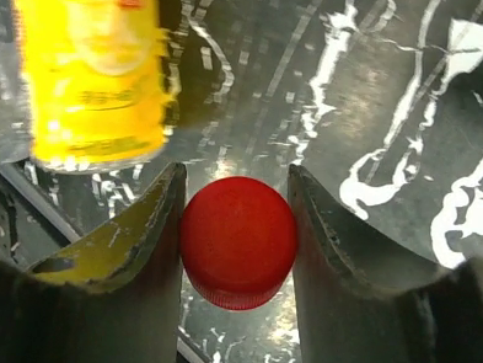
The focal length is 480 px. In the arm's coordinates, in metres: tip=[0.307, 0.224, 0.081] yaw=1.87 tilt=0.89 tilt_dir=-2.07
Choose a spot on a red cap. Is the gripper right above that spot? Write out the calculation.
Red cap: at (237, 229)
Where the gripper would land: (350, 125)
Error right in the picture ~ 0.020 m, after correcting for the viewing angle (in raw pixels, the point is left of the landing spot)
Error up in the picture ~ 0.000 m
Picture right, in the arm's axes = (cos(yaw), sin(yaw)) = (cos(1.87), sin(1.87)) = (-0.295, 0.956)
Picture up, in the arm's axes = (-sin(yaw), cos(yaw)) = (-0.956, -0.295)
Move = error right * picture right + error up * picture up = 0.020 * (-0.295, 0.956) + 0.000 * (-0.956, -0.295) = (-0.006, 0.019) m
Target = tip + move = (0.307, 0.224) + (-0.006, 0.019) = (0.301, 0.243) m
Distance to move = sqrt((-0.006)**2 + 0.019**2) = 0.01992 m
Lined up (within 0.02 m)? 0.01992 < 0.02, so yes
